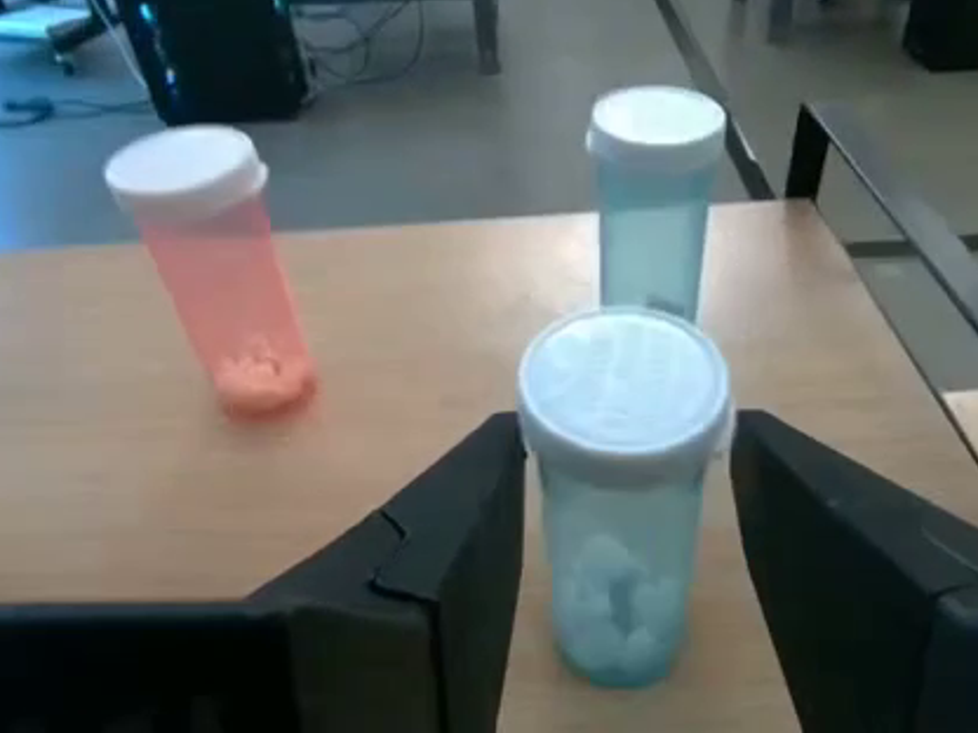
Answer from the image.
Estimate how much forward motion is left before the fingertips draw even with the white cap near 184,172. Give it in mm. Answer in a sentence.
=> The forward offset of the white cap near 184,172 from the gripper's fingertips along the tool axis is 42 mm.
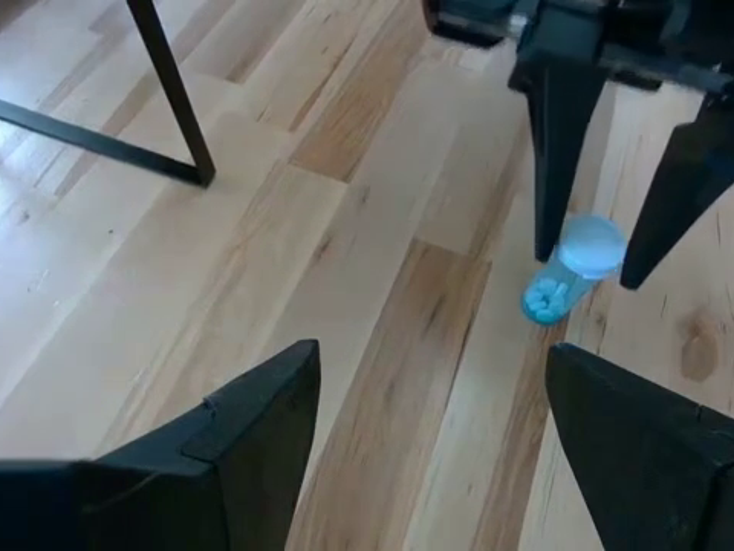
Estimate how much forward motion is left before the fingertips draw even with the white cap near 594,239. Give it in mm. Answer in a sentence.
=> The forward offset of the white cap near 594,239 from the gripper's fingertips along the tool axis is 90 mm.
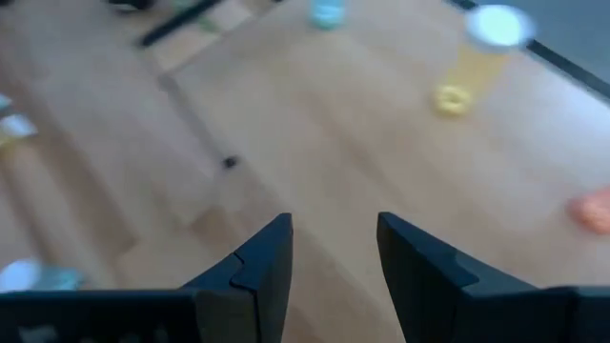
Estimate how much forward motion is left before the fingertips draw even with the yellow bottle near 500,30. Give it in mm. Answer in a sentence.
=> The forward offset of the yellow bottle near 500,30 from the gripper's fingertips along the tool axis is 61 mm.
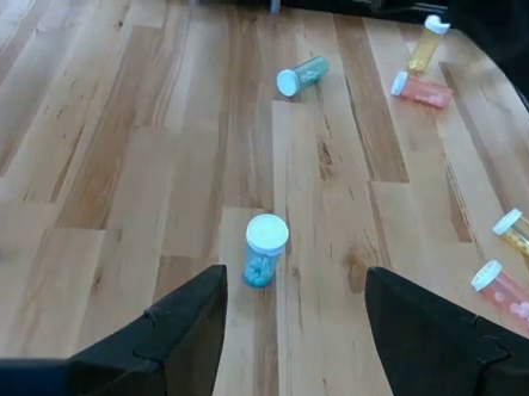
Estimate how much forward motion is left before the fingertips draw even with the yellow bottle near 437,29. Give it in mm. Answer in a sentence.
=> The forward offset of the yellow bottle near 437,29 from the gripper's fingertips along the tool axis is 377 mm.
